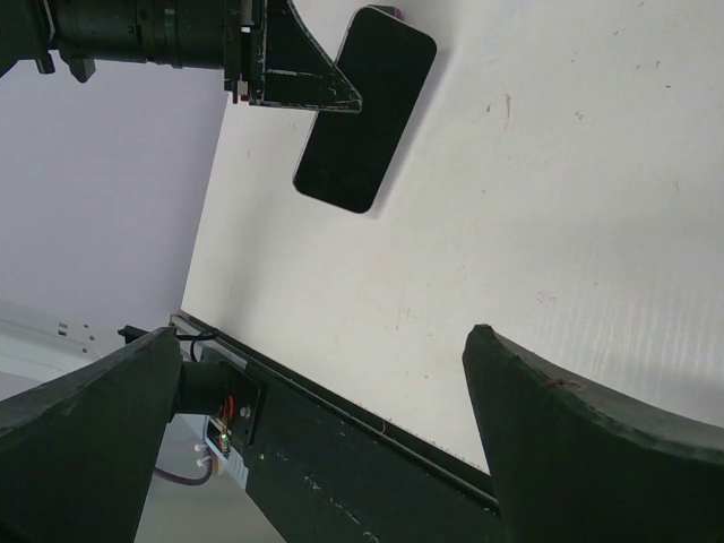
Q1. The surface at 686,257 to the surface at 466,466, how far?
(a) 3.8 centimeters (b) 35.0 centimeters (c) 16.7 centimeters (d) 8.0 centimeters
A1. c

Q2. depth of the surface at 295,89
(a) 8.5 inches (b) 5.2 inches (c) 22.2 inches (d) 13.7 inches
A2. d

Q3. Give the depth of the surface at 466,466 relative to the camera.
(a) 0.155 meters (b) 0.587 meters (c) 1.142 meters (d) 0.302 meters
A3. d

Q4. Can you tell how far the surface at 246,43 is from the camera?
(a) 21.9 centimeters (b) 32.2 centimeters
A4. b

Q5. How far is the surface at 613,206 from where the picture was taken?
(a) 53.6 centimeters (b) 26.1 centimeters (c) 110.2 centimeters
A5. b

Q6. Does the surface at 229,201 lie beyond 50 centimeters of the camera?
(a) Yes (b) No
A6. a

